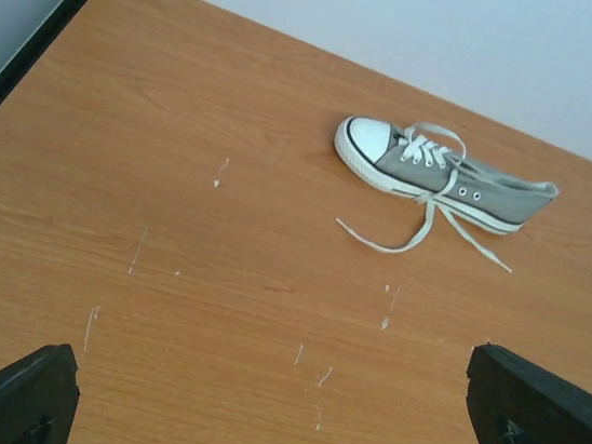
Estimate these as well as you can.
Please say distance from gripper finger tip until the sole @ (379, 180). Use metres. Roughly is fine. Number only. 0.41
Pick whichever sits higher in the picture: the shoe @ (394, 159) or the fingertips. the shoe @ (394, 159)
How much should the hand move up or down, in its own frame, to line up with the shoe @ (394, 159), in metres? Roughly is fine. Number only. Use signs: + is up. -0.07
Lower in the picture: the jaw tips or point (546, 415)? point (546, 415)
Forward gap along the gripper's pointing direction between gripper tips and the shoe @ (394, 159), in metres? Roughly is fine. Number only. 0.39
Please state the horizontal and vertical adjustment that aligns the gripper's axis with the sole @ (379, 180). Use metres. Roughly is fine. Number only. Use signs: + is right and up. (+0.12, -0.09)
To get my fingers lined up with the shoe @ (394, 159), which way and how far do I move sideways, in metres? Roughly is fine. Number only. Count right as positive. +0.14
